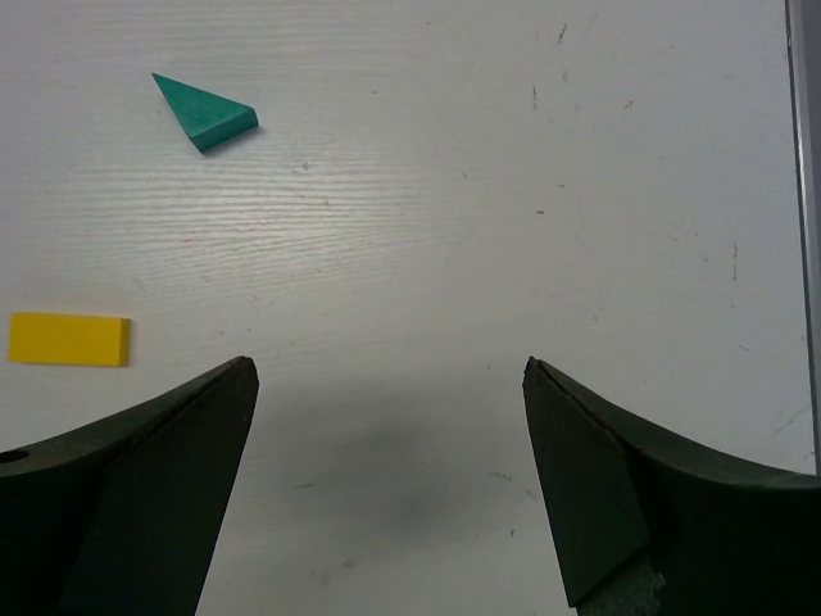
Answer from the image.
Query: Using clock directions with 12 straight ahead, is the teal triangle nearer 3 o'clock or 9 o'clock for someone behind the camera facing the same way? Return JSON.
Result: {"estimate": "9 o'clock"}
Query: Would a small leftward step of the gripper, as seen by the wrist camera, shrink its side-to-side gap to the yellow block at <41, 339>? Return JSON.
Result: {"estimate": "yes"}
Query: If this photo were rotated a quarter turn anticlockwise, which part would the teal triangle end up in, bottom or top? Return JSON.
Result: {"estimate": "bottom"}
Query: A gripper heading camera-right to come level with the yellow block at <41, 339> halts here. Which error is this, stopped short or overshot? Return JSON.
Result: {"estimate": "overshot"}
